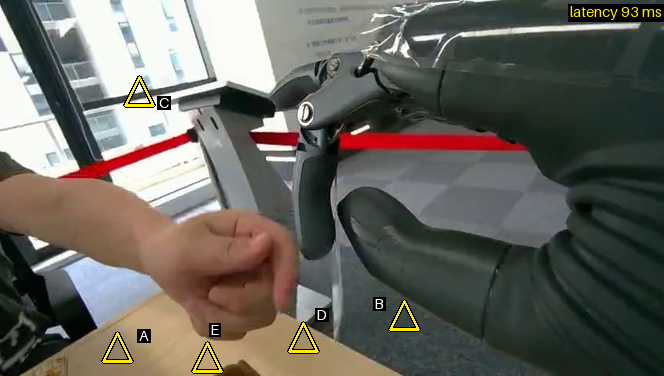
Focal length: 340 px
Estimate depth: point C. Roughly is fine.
300 cm
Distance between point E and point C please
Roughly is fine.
321 cm
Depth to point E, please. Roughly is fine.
39 cm
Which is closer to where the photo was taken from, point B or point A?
Point A
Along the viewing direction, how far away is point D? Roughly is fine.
38 cm
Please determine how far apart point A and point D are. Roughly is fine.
27 cm
